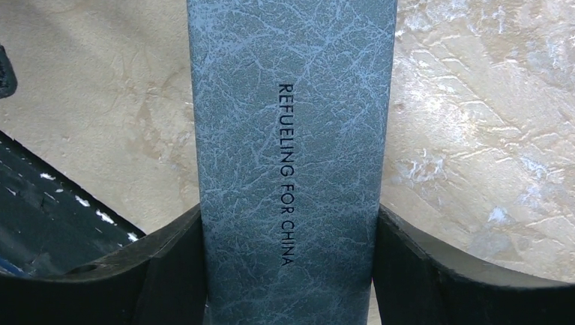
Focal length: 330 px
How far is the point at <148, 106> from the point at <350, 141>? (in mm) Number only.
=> 97
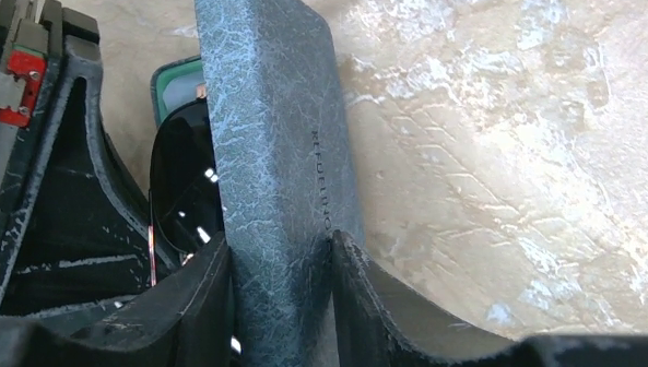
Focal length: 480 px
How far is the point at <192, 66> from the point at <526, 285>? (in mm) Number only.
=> 160
